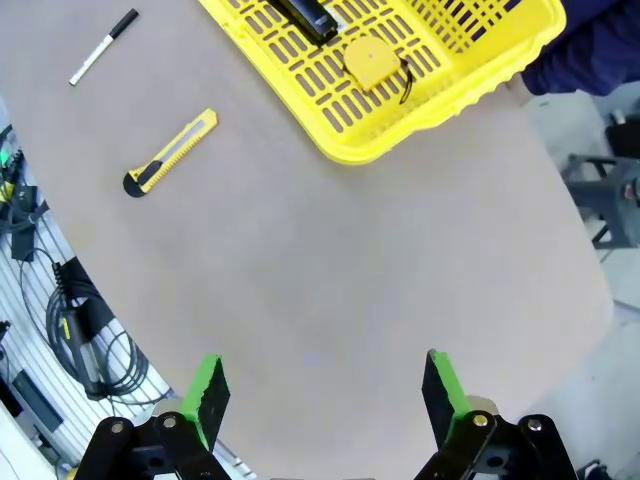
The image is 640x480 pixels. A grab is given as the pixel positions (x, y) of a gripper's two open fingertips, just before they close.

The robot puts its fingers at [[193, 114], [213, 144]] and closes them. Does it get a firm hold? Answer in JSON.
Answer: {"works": false, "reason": "off_balance"}

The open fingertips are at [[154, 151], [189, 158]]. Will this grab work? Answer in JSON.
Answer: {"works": false, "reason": "slips"}

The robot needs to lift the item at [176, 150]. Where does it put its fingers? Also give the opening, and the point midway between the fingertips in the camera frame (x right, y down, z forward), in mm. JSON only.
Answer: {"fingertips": [[161, 140], [181, 170]], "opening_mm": 48, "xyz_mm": [-179, -112, 403]}

